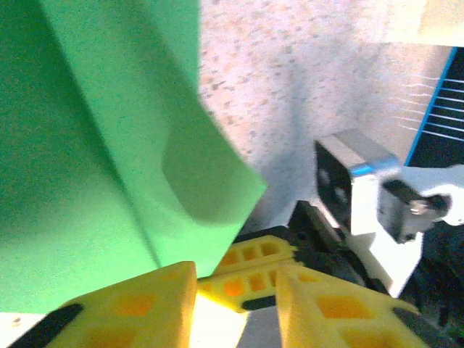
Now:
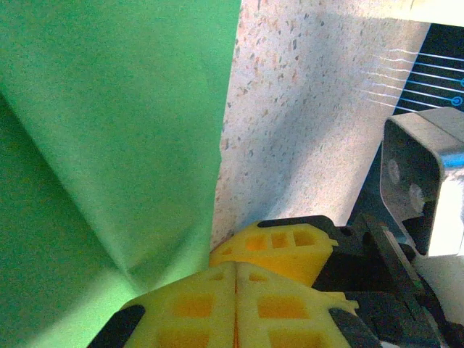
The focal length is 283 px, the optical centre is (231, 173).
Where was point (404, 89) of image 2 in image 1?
[430, 114]
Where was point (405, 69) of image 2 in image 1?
[428, 94]
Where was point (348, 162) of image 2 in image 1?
hidden
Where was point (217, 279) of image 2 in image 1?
on the gripper
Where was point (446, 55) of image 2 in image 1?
out of view
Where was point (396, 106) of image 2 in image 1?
[423, 131]
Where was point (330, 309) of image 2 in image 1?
on the gripper
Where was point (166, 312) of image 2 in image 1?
on the gripper
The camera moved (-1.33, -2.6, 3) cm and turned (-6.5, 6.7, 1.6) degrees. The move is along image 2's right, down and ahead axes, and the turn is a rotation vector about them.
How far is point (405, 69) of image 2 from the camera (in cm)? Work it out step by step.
Match in image 1: (428, 94)
Lens distortion: small
Without the rotation = (428, 94) rotated by (6.5, -6.7, -1.6) degrees = (386, 60)
Shift in x = 386 − 405 = -19 px
Pixels from centre = 386 − 231 = 155 px
Depth = (focal length × move right − pixels from centre × move ahead) ÷ shift = (283 × (-1.33) − 155 × 3) ÷ (-19) = (-376.39 − 465) ÷ (-19) = -841.39 ÷ (-19) = 44.3 cm
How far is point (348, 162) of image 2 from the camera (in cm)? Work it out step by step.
Match in image 1: hidden, so can't triangulate
Depth by eye ≈ 34.6 cm
